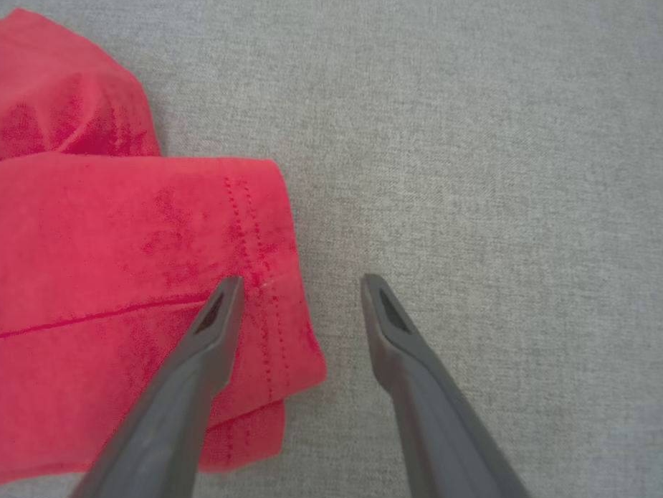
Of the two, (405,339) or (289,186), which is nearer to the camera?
(405,339)

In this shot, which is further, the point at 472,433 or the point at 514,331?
the point at 514,331

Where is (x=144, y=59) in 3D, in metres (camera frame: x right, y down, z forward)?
(-0.077, -0.078, 0.146)

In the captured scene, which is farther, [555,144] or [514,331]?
[555,144]

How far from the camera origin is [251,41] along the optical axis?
15.4 cm

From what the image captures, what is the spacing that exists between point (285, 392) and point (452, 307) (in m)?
0.07

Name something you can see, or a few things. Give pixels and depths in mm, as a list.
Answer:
- stitched red hem (265, 262): 115 mm

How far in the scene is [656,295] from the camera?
5.29 inches

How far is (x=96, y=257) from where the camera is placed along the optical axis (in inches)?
4.07

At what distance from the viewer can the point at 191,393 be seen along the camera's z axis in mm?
68

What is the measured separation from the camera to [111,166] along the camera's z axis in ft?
0.36

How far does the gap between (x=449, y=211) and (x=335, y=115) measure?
0.06 metres

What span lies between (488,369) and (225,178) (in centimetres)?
11.0

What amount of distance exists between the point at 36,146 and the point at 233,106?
2.73 inches

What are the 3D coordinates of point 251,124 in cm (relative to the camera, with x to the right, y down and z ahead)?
(-3.1, -4.8, 14.0)

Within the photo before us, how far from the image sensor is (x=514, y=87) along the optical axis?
15.7 cm

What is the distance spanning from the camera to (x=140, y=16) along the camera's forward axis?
154 millimetres

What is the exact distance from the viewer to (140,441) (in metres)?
0.06
